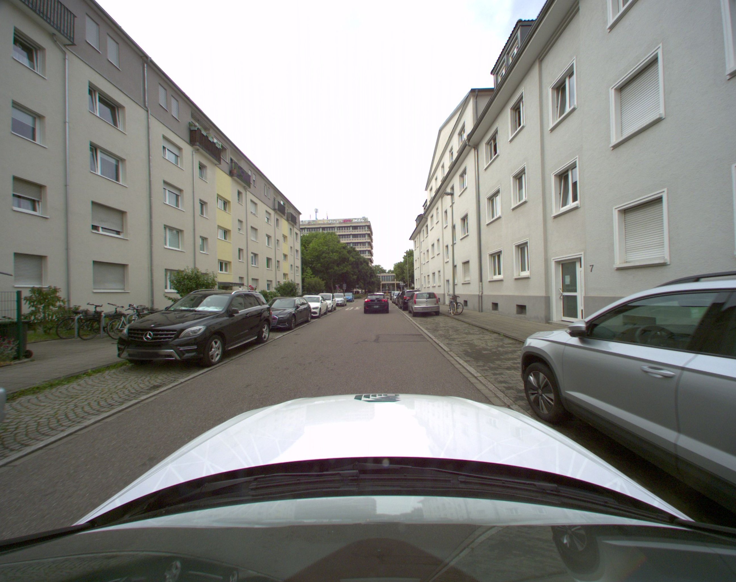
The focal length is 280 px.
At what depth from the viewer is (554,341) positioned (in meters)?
3.01

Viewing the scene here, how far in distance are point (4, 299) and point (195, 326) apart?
9.70m

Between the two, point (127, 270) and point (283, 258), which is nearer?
point (127, 270)

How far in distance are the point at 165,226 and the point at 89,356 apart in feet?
43.7

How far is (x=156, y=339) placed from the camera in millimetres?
5872

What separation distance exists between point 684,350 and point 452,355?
16.4 feet

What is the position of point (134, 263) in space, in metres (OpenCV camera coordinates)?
(-12.88, -1.37, 14.84)

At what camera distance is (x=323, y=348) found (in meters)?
7.68

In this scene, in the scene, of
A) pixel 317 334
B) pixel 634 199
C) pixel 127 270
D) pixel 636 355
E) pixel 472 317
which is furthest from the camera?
pixel 127 270

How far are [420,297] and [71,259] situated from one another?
685 inches

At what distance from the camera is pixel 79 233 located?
39.9ft

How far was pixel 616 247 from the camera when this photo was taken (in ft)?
23.5

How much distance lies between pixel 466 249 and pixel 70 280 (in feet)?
67.0

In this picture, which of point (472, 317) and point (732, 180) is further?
point (472, 317)

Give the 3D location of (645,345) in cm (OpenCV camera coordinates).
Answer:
(202, 41, 204)

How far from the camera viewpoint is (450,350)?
698cm

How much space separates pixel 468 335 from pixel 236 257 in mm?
23349

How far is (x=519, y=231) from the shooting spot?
11962mm

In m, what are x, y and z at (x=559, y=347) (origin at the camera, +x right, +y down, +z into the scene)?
(1.97, 0.61, 2.92)

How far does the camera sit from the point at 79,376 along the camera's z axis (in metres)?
5.45

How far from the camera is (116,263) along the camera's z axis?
1382cm

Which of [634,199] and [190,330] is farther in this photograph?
[634,199]

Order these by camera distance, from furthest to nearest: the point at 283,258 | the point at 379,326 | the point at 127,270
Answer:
the point at 283,258, the point at 127,270, the point at 379,326
